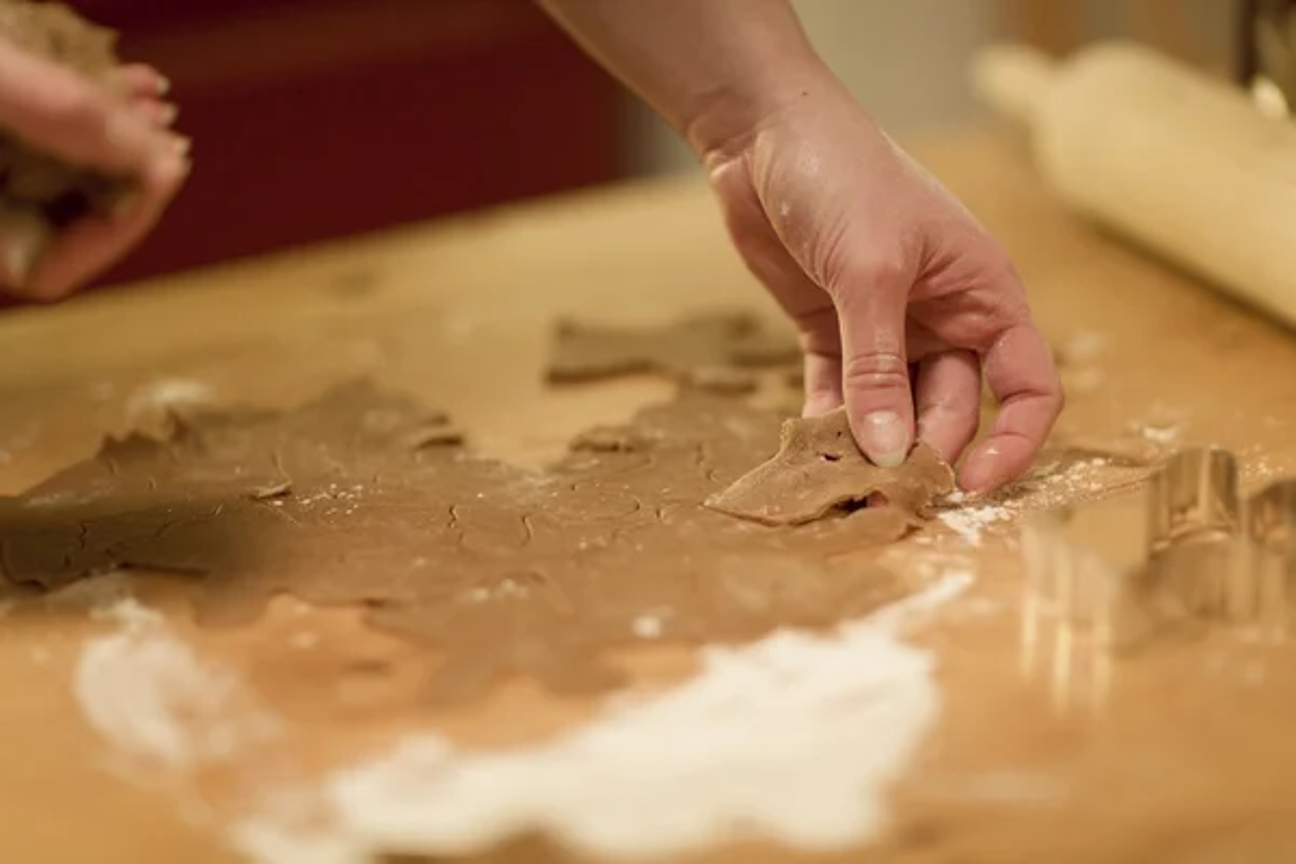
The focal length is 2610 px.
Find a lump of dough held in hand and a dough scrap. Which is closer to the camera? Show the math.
Lump of dough held in hand: pixel (830, 476), depth: about 81.2 cm
Dough scrap: pixel (675, 351), depth: about 96.5 cm
Depths: 81.2 < 96.5
Closer to the camera: lump of dough held in hand
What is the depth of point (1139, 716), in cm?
71.2
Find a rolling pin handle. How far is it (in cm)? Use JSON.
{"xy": [1014, 81], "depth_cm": 111.0}
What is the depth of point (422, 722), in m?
0.733
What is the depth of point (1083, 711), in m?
0.715
